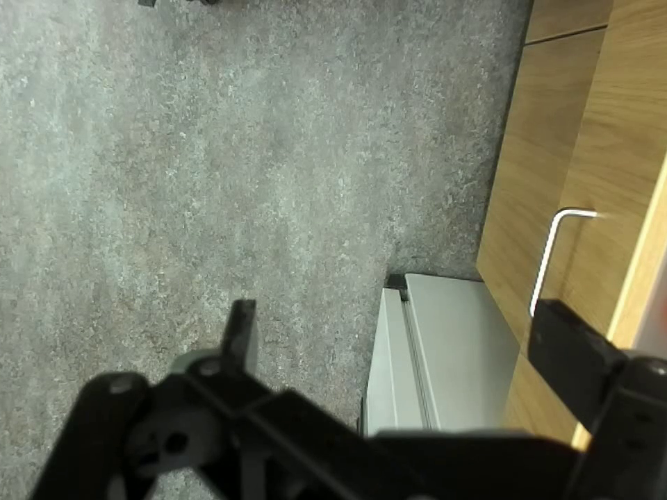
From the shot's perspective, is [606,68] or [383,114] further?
[383,114]

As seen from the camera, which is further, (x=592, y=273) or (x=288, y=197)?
(x=288, y=197)

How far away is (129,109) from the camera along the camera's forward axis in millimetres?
1215

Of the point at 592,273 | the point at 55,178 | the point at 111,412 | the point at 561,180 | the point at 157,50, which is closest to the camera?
the point at 111,412

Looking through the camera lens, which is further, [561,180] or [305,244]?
[305,244]

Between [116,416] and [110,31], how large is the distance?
1286mm

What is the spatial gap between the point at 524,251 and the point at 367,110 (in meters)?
0.526

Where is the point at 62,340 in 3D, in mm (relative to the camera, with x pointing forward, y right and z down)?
(1449, -803, 269)

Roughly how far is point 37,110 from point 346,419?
45.50 inches

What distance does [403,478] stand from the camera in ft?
0.247

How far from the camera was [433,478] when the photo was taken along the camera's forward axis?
8.5 centimetres

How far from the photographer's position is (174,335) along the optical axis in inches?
55.53

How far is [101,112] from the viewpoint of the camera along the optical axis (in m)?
1.220

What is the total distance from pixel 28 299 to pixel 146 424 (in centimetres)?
156.1

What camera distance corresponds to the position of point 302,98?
1.191 m

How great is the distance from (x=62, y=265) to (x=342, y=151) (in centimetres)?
83.6

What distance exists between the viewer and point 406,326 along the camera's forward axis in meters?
1.056

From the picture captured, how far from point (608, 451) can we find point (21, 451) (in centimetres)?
194.3

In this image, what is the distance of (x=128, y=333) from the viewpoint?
4.663 feet

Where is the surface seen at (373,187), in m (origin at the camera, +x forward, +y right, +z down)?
(1.239, 0.094, -0.152)

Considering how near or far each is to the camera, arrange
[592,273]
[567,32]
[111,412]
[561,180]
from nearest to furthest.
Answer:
[111,412] → [592,273] → [561,180] → [567,32]

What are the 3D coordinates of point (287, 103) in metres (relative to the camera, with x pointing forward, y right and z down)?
(1.197, -0.110, -0.345)

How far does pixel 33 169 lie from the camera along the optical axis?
127.3 cm
